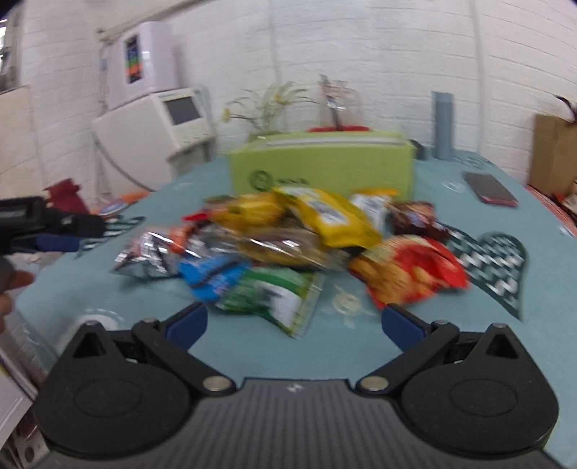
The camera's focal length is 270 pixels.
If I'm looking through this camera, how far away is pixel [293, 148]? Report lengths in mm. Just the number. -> 375
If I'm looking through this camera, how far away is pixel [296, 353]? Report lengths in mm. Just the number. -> 186
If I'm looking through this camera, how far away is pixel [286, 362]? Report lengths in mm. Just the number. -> 180
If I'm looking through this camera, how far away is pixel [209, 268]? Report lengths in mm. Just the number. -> 246
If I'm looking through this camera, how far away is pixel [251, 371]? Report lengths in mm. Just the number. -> 175
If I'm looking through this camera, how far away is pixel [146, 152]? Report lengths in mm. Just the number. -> 788
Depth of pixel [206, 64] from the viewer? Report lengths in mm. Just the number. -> 797
